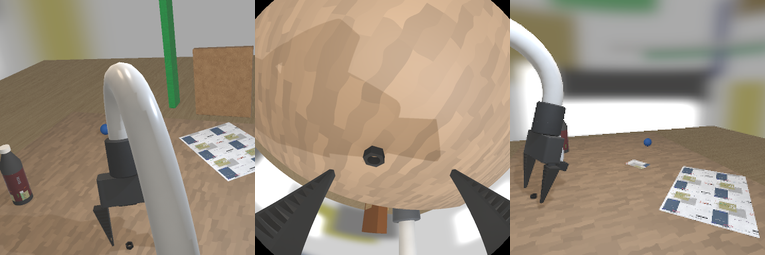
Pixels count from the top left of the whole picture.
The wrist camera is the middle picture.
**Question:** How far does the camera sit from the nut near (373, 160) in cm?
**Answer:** roughly 8.8 cm

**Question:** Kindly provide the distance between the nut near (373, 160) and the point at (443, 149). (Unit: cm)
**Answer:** roughly 6.5 cm

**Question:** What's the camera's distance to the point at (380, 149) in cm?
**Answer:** roughly 8.3 cm

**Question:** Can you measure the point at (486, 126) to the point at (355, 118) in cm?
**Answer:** roughly 12.6 cm

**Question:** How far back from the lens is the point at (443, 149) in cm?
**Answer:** roughly 8.4 cm

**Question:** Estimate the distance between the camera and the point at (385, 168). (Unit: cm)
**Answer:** roughly 10.0 cm

